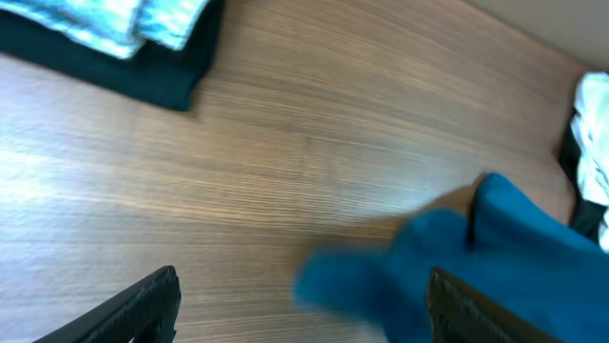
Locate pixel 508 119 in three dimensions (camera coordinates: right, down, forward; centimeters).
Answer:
(33.0, -8.6, 49.6)

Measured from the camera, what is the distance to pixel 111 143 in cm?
26.4

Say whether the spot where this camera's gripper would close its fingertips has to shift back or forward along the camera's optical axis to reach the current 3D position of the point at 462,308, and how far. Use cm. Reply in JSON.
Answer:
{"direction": "back", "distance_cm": 2.1}

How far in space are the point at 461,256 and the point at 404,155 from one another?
0.498ft

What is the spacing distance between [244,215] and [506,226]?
351mm

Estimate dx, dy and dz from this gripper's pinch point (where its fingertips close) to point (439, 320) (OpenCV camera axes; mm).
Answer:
(39, 8, -9)

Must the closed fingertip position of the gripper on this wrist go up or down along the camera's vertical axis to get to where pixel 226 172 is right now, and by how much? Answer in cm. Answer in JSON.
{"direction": "up", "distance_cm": 3.3}

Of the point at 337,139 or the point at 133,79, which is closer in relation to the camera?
the point at 133,79

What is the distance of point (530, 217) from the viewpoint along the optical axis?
411mm

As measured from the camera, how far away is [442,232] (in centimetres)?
39.7

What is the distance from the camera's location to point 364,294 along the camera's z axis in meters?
0.333

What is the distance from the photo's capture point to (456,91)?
45.3cm

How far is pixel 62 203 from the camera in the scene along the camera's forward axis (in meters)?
0.244

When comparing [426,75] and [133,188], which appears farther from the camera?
[426,75]

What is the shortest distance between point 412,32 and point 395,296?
35.0cm

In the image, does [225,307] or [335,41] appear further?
[335,41]

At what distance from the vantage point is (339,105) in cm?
36.5

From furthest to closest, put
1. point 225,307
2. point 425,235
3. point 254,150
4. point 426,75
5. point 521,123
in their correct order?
1. point 521,123
2. point 426,75
3. point 425,235
4. point 254,150
5. point 225,307

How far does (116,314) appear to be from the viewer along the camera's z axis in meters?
0.065

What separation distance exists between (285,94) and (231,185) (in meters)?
0.116

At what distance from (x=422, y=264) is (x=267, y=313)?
191 mm

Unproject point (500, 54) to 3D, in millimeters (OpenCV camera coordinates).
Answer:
(326, -197, 511)

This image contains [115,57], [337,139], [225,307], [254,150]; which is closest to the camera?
[115,57]

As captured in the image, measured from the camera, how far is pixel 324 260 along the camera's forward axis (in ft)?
1.076

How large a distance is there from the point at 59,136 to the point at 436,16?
1.615 feet

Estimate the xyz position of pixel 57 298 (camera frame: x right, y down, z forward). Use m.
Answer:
(-0.190, 0.097, 0.235)

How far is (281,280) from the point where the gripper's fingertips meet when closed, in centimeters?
22.6
